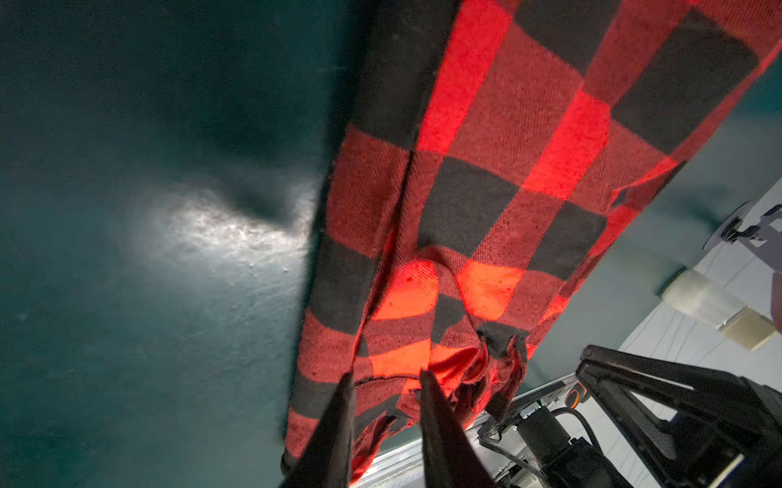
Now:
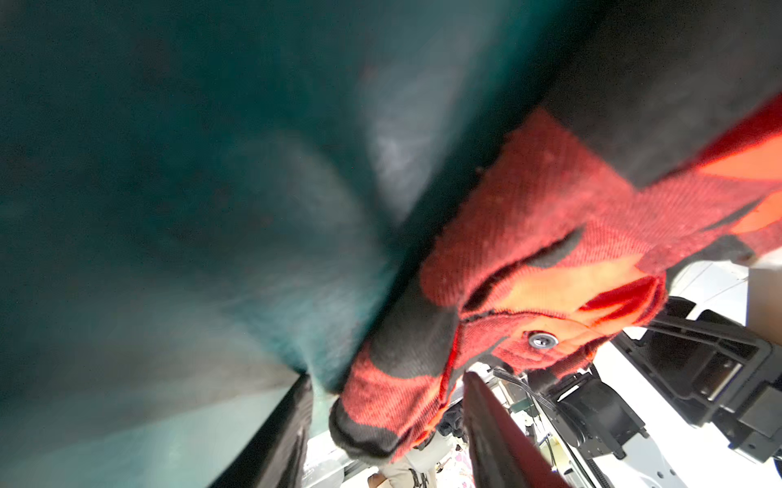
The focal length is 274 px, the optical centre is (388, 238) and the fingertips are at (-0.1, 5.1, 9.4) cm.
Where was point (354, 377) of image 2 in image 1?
[290, 425]
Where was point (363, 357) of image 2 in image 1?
[291, 410]
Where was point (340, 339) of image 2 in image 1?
[270, 396]
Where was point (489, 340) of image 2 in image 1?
[378, 397]
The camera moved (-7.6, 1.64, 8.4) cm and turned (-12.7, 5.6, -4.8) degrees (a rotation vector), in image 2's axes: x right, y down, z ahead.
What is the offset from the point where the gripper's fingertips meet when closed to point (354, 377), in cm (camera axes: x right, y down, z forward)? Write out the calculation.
In image 1: (290, 425)
Lens distortion: small
Without the rotation = (290, 425) rotated by (12.7, -5.6, 4.8) degrees = (260, 343)
Parallax in x = 260 - 354 = -94 px
Pixels from centre = 260 - 388 = -128 px
Depth = (focal length * move right - pixels from centre * move ahead) / parallax = (274 * (-7.6) - (-128) * 8.4) / (-94) = (-2082.4 - (-1075.2)) / (-94) = -1007.2 / (-94) = 10.7 cm
Right of the camera ~ -1.3 cm
Down from the camera ~ 5.1 cm
Offset = (right, down, depth) - fingertips = (-1.3, 5.1, 10.7) - (-0.1, 5.1, 9.4) = (-1.2, 0.0, 1.3) cm
Between the fingers? maybe
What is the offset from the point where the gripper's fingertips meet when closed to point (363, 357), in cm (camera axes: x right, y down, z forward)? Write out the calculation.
In image 1: (291, 410)
Lens distortion: small
Without the rotation = (291, 410) rotated by (12.7, -5.6, 4.8) degrees = (260, 331)
Parallax in x = 260 - 363 = -103 px
Pixels from centre = 260 - 388 = -128 px
Depth = (focal length * move right - pixels from centre * move ahead) / parallax = (274 * (-7.6) - (-128) * 8.4) / (-103) = (-2082.4 - (-1075.2)) / (-103) = -1007.2 / (-103) = 9.8 cm
Right of the camera ~ -0.9 cm
Down from the camera ~ 4.0 cm
Offset = (right, down, depth) - fingertips = (-0.9, 4.0, 9.8) - (-0.1, 5.1, 9.4) = (-0.8, -1.1, 0.4) cm
Between the fingers? maybe
